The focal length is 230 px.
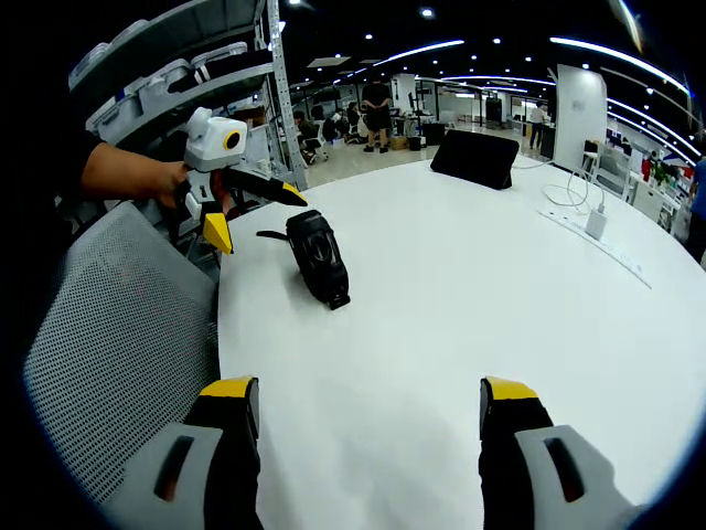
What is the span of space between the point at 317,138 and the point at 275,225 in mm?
4257

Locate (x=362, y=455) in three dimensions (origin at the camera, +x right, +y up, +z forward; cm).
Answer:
(0.0, -13.3, 13.1)

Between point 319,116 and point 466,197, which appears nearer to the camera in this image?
point 466,197

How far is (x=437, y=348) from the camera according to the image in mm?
195

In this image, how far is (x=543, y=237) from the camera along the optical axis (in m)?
0.300

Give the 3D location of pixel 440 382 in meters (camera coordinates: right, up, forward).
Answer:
(0.065, -0.091, 0.169)

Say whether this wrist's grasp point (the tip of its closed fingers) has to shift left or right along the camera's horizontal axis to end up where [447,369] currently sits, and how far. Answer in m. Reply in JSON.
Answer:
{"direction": "right", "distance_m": 0.068}

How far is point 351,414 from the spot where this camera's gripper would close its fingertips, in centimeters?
6.1

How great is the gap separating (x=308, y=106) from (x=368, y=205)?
19.123ft

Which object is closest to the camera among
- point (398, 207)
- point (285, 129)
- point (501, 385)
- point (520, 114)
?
point (501, 385)

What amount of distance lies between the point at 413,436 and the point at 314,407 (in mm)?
81

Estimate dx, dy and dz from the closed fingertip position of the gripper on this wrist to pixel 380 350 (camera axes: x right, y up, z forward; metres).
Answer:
(0.013, -0.010, 0.078)

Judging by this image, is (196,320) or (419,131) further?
(419,131)

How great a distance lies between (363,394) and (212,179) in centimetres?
30.5

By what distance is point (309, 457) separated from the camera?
13.1 centimetres

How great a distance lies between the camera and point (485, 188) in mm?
477

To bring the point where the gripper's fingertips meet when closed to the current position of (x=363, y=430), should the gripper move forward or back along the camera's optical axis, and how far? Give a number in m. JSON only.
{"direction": "forward", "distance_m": 0.022}

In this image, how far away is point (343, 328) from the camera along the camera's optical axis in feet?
0.750

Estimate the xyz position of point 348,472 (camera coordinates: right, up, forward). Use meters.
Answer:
(-0.010, -0.142, 0.121)

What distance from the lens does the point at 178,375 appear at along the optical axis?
0.166 meters

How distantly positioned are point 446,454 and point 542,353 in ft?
0.423

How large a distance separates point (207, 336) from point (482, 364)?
12.53 inches

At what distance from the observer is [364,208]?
44.6cm

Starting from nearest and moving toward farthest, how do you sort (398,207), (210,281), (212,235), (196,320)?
(212,235) < (196,320) < (210,281) < (398,207)

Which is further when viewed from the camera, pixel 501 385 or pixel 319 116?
pixel 319 116

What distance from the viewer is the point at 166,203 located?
0.235 meters

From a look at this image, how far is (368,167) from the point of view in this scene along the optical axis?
334.8 cm
